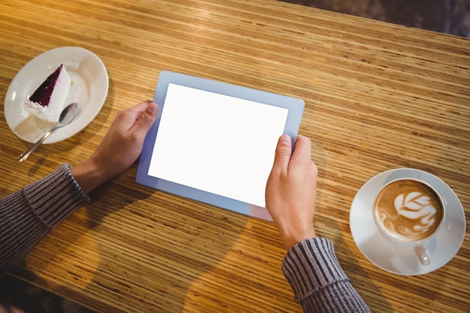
1. Can you estimate how wide the ribbed knit cuff at pixel (311, 267) actually is, in centimetres?
roughly 7.9 centimetres
2. Judging by the image, how wide do you think the white saucer at pixel (397, 252) is, in centimetres?
roughly 16.8 centimetres
3. how long is the metal spoon actually, not in the image
Use centimetres.
roughly 13.9 centimetres
4. For my lab report, what is the width of the slice of cheesecake, in centimetres?
roughly 5.2 centimetres
5. The cappuccino cup at pixel (409, 214): how wide, in centimetres?
roughly 9.6 centimetres
